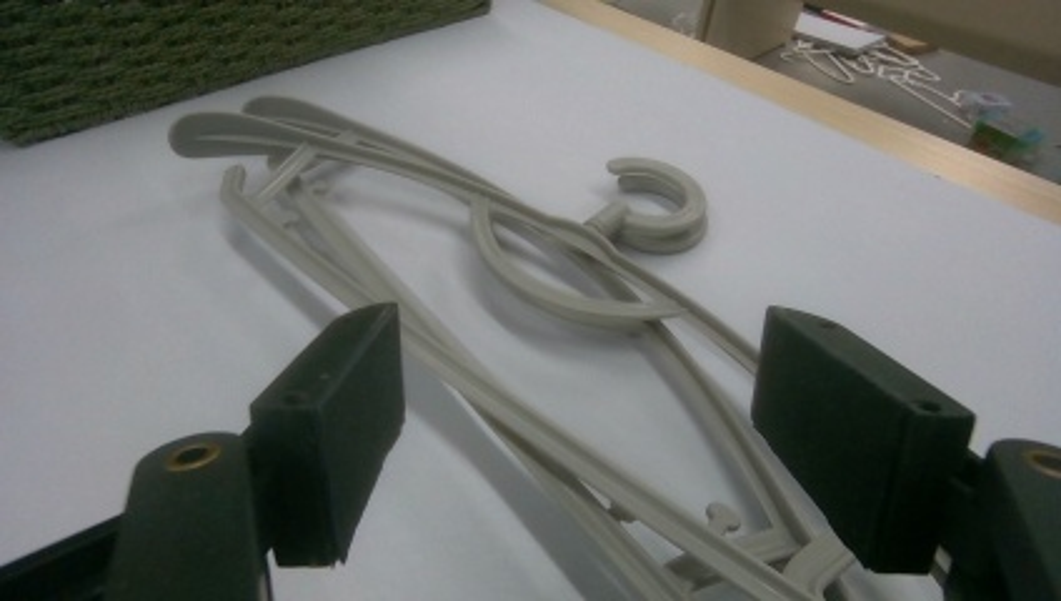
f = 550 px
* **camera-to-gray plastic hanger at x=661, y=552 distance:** 18.6 cm.
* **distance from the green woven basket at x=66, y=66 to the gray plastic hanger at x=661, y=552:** 42.9 cm.
